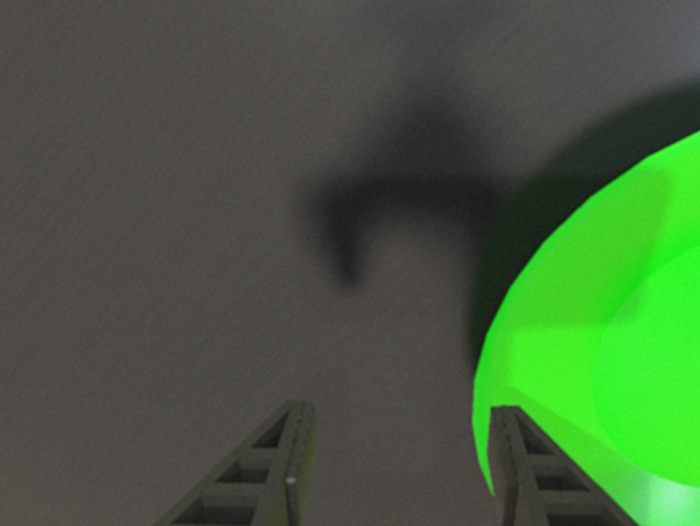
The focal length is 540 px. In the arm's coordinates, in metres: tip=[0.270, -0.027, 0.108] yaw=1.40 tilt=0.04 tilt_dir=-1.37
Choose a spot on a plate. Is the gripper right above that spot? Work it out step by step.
Plate: at (673, 353)
Where the gripper would land: (408, 337)
Error right in the picture ≈ 0.069 m
Error up in the picture ≈ 0.001 m
Picture right, in the arm's axes = (cos(yaw), sin(yaw)) = (cos(1.40), sin(1.40)) = (0.170, 0.985)
Picture up, in the arm's axes = (-sin(yaw), cos(yaw)) = (-0.985, 0.170)
Move = error right × picture right + error up × picture up = 0.069 × (0.170, 0.985) + 0.001 × (-0.985, 0.170) = (0.011, 0.068) m
Goal = tip + move = (0.270, -0.027) + (0.011, 0.068) = (0.281, 0.041) m
Length of the move = √(0.011² + 0.068²) = 0.069 m
Lined up (within 0.02 m)? 0.069 ≥ 0.02, so no
